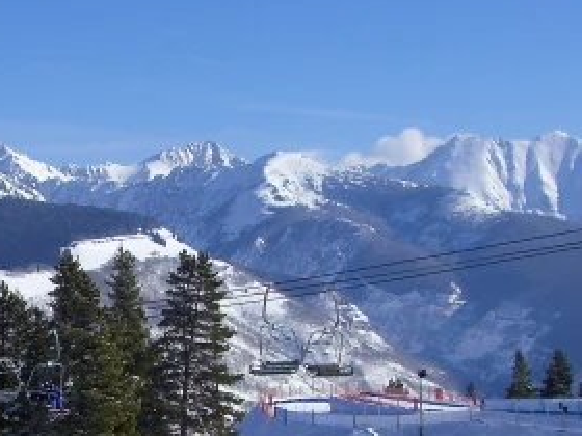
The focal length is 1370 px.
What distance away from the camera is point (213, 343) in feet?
202

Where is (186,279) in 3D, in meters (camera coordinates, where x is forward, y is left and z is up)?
(62.12, 4.78, -2.80)

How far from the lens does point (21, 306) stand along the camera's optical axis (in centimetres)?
5720

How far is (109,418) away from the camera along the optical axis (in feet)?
173

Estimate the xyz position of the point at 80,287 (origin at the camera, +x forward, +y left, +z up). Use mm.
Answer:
(57112, 8874, -2926)

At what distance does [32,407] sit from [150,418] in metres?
7.90

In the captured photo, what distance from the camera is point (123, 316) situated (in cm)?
6103

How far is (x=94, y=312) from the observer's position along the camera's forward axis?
185ft

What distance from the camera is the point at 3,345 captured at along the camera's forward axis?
56.8 m

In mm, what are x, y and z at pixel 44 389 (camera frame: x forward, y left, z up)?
(48882, 8921, -6207)

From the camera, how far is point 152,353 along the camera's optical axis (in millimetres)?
60424

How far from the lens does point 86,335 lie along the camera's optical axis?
53712 millimetres

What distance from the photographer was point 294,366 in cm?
4144
